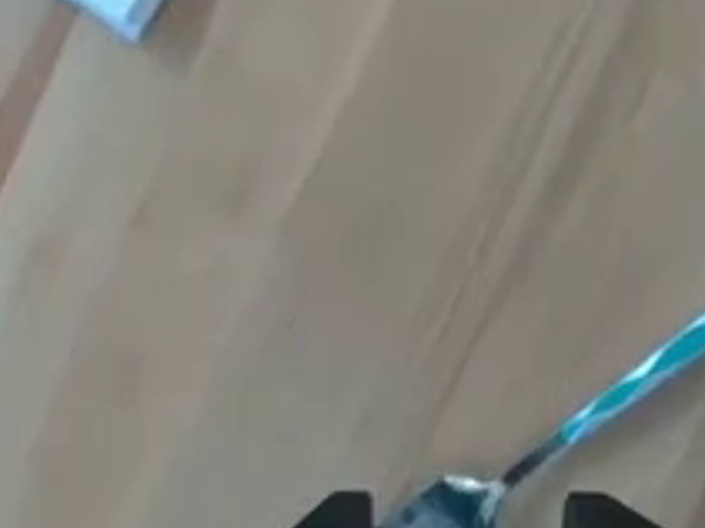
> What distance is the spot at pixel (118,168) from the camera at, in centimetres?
34.5 cm
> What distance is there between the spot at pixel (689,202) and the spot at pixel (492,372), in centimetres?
7.5 cm
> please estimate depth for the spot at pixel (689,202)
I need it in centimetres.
30.9 cm
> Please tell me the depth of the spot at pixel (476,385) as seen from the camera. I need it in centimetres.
32.1 cm
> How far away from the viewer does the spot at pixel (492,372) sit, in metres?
0.320 m
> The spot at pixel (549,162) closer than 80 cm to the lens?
yes
